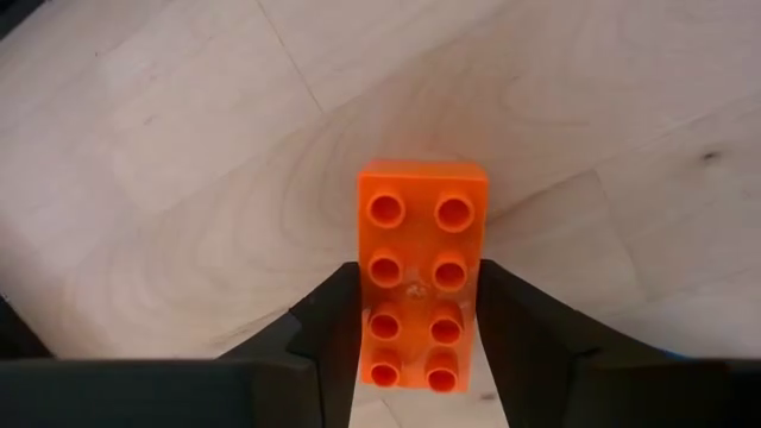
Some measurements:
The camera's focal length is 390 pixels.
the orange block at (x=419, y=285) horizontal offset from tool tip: Left 0.1 cm
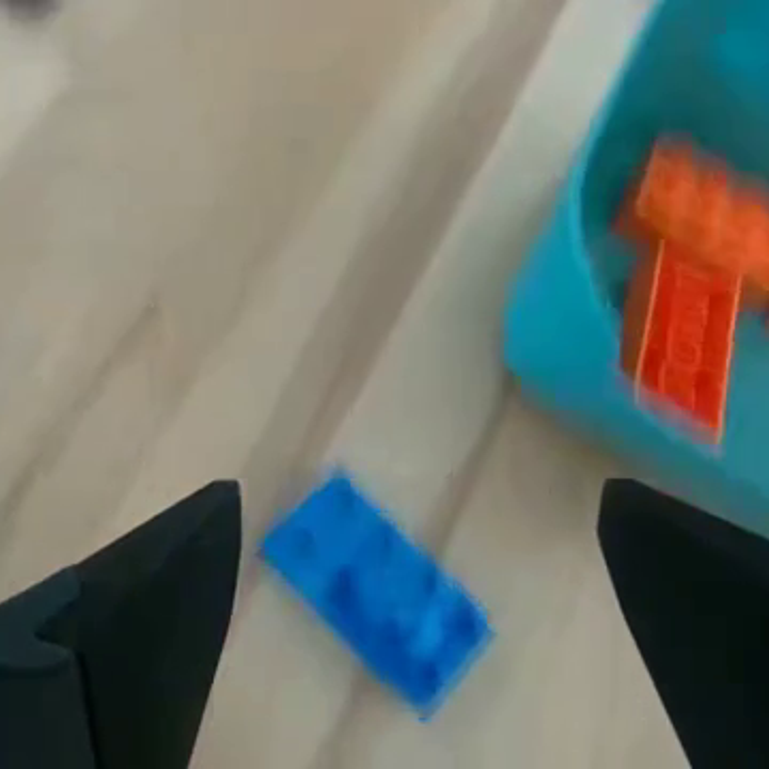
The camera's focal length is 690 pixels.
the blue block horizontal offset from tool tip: Left 0.5 cm
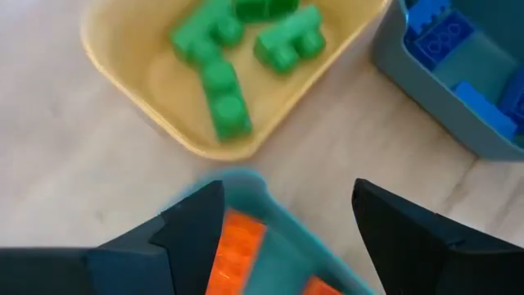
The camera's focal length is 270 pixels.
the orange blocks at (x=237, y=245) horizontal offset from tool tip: Left 3.1 cm
